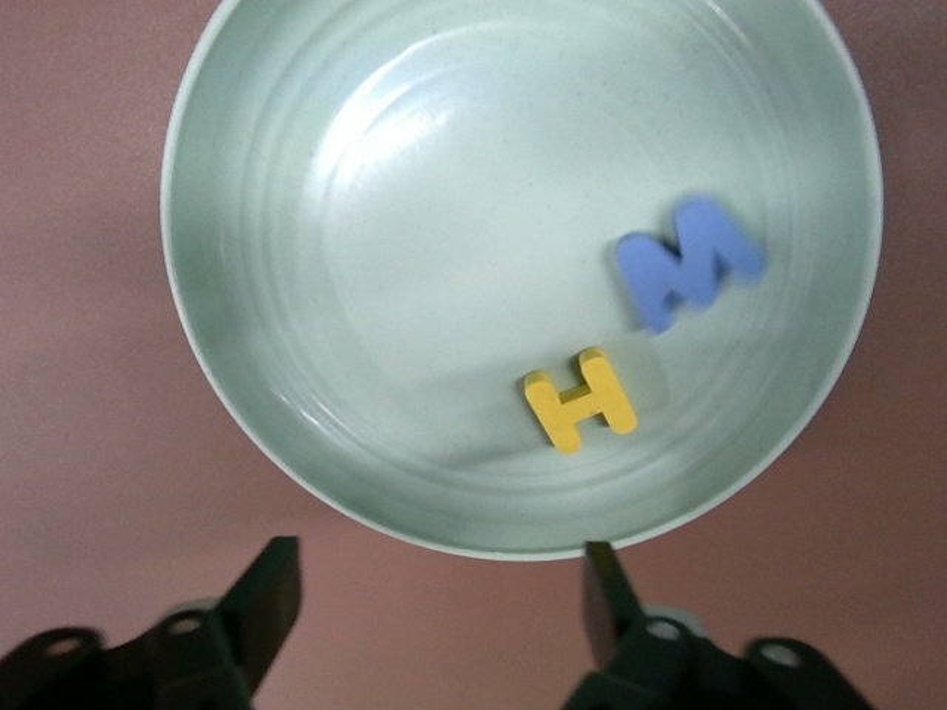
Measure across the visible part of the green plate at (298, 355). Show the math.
Actual span ~ 19.7 cm
Opposite edges: (170, 280), (873, 280)
Apparent span = 873 - 170 = 703 px
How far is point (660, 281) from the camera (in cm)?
17.2
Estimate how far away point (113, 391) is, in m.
0.231
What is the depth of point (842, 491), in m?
0.209
